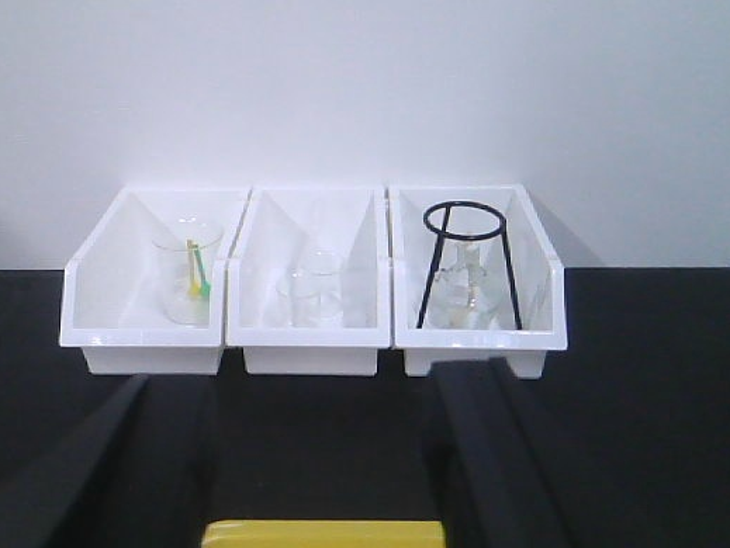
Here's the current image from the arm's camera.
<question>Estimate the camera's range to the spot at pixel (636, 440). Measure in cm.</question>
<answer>62.3</answer>
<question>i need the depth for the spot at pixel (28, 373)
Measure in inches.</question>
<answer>27.0</answer>
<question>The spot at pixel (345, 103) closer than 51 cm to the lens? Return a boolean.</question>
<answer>False</answer>
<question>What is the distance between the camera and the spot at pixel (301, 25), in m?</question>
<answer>0.705</answer>
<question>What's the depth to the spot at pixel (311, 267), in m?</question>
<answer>0.828</answer>
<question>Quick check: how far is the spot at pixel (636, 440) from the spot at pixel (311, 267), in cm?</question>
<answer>38.9</answer>
